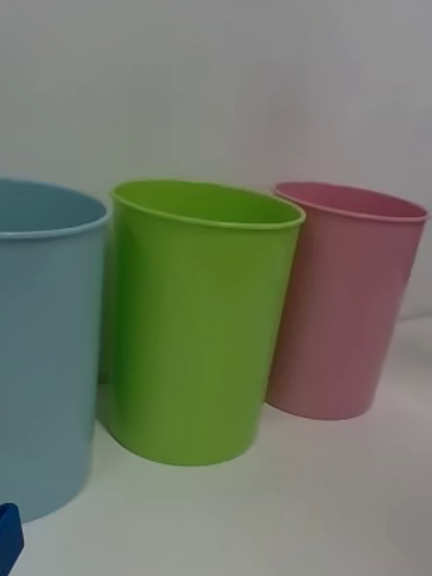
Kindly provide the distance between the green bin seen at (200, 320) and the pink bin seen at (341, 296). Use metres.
About 0.166 metres
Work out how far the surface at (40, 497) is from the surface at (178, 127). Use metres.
About 0.373 metres
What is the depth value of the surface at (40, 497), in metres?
About 0.414 metres
